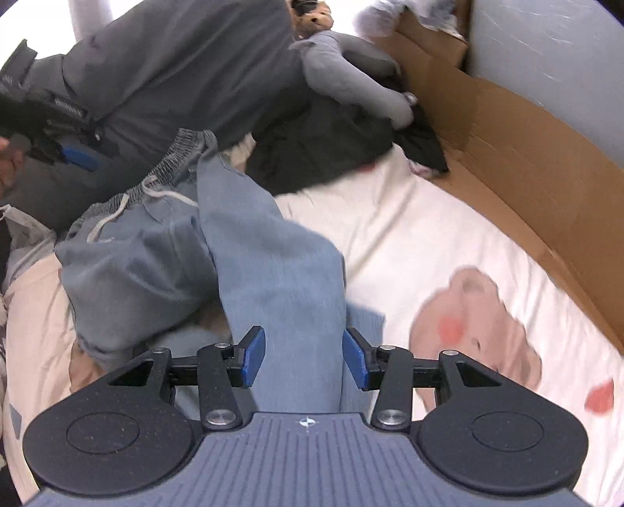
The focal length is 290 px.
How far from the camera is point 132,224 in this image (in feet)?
1.372

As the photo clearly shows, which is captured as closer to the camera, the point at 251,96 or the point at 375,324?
the point at 375,324

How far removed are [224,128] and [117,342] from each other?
46.5cm

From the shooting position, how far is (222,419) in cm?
5.6

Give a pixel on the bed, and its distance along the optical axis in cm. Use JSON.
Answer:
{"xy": [449, 242], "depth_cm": 40.0}

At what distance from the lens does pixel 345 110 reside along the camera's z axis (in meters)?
0.459

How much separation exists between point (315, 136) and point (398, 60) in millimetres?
363

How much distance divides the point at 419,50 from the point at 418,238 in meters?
0.458

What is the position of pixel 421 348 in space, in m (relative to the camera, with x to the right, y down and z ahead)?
(0.124, 0.093, 0.307)

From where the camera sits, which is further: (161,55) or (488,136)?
(488,136)

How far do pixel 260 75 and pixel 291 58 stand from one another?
7.8 centimetres

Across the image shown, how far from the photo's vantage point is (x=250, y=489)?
37mm

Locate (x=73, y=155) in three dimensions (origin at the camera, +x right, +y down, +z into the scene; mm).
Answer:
(-496, -229, 417)

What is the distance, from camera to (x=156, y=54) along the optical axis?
393 millimetres

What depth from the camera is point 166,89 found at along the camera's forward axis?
44.8 cm

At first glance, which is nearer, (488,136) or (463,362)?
(463,362)

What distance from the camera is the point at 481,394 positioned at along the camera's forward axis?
2.38 inches

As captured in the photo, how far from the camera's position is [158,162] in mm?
527
